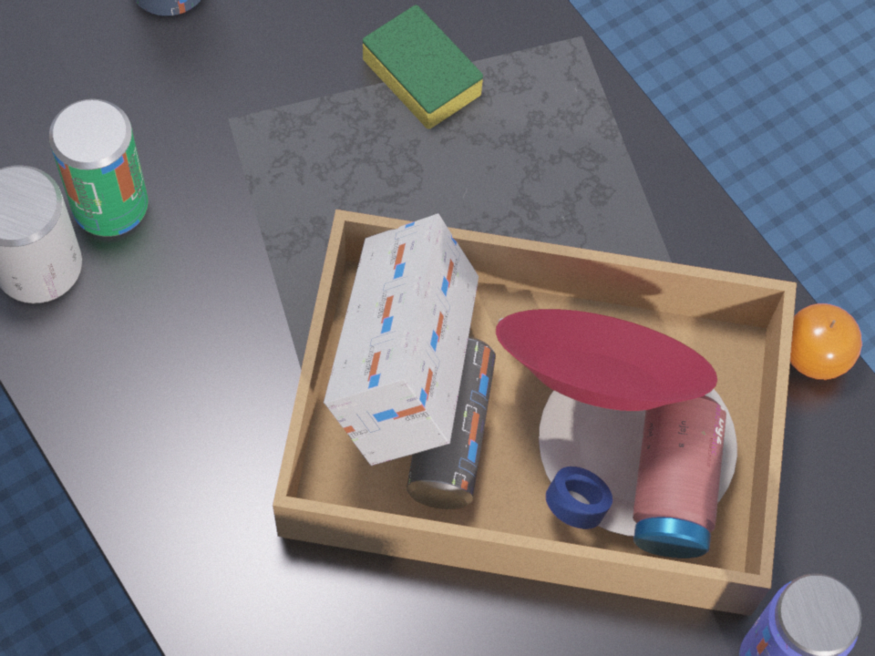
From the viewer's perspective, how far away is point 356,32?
1595 millimetres

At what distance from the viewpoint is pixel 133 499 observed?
4.585ft

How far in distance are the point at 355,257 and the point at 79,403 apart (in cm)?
26.0

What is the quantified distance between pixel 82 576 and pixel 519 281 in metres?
1.073

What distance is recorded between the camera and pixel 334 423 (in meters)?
1.428

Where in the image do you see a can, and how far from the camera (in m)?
[35, 237], 1.374 m

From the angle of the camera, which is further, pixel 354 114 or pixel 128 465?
pixel 354 114

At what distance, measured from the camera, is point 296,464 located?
136.3cm

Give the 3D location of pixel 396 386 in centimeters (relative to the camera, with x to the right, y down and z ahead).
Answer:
(-3.0, 4.3, 127.3)

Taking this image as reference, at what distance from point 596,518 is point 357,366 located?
224mm

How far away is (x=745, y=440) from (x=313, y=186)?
1.416 feet

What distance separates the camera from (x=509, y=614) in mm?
1367

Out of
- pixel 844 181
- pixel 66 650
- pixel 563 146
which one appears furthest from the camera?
pixel 844 181

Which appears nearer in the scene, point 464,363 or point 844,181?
point 464,363

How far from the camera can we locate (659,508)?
51.97 inches

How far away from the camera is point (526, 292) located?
1.484 metres

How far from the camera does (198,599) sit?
4.477 ft

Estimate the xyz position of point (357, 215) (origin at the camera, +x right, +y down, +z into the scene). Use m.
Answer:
(-0.065, -0.092, 1.429)
